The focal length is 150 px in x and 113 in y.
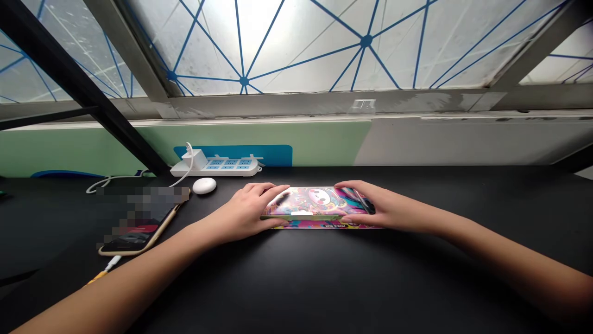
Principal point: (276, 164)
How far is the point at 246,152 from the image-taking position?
434 mm

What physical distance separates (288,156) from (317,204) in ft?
0.693

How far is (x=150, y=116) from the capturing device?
46.2cm

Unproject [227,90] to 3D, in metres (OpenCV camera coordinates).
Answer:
(-0.125, -0.252, 0.372)

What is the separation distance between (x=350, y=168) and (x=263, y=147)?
10.73 inches

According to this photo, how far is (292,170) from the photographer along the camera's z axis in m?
0.455

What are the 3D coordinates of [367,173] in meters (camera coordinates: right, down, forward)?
(0.259, 0.032, 0.420)

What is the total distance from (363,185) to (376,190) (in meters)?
0.022

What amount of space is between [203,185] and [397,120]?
0.502m

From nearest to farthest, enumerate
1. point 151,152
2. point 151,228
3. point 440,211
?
point 440,211 → point 151,228 → point 151,152

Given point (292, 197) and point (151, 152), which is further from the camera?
point (151, 152)

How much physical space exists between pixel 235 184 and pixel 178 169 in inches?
6.75

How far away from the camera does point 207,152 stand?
0.430m

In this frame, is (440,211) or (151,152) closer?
(440,211)

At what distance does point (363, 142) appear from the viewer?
1.297ft

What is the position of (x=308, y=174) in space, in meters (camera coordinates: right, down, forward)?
(0.090, 0.035, 0.418)

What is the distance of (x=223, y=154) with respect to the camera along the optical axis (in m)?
0.442

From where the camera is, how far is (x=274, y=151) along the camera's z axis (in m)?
0.423

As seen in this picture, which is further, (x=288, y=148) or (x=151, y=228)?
(x=288, y=148)

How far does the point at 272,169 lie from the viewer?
464mm

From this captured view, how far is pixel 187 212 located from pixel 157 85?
15.84 inches

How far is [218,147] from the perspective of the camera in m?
0.423

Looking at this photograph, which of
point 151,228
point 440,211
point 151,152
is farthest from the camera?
point 151,152
